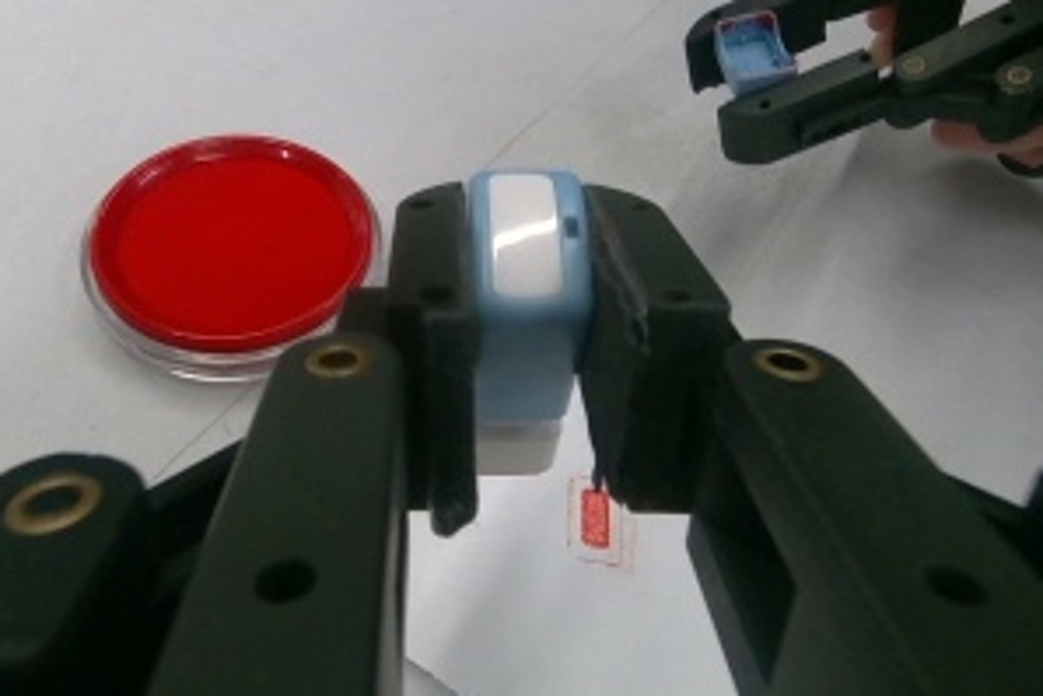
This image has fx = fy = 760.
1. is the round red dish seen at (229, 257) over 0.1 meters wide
No.
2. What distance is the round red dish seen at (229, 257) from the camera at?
20.4 centimeters.
